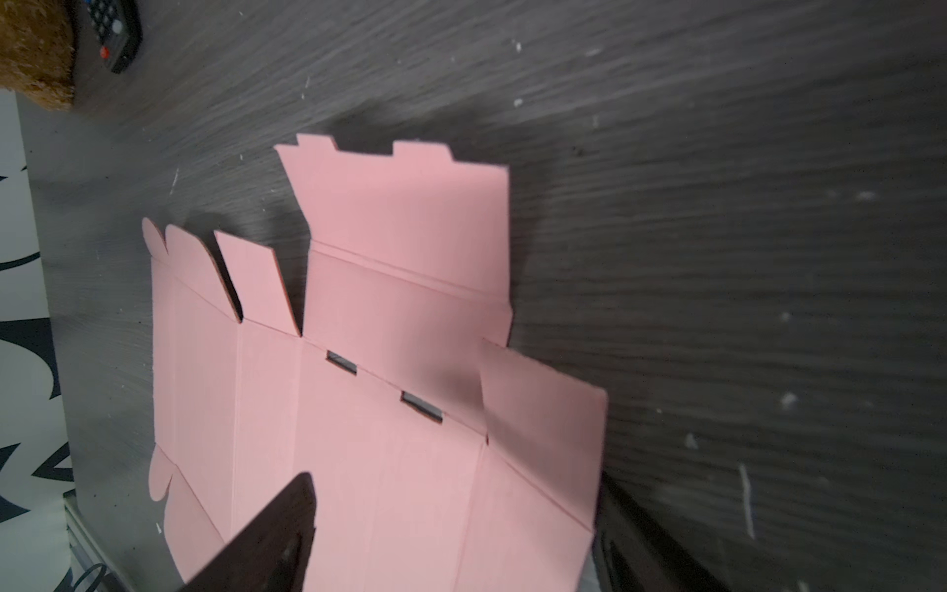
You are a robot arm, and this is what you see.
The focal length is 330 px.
From the camera's view, if a tape measure were pulled out from the black remote at pixel (116,25) to reach the gripper, which way would it extend, right or left?
(A) right
(B) left
Answer: A
Panning which way, right or left, would bring the black remote at pixel (116,25) through the centre of the view before it exits?
(A) right
(B) left
Answer: B
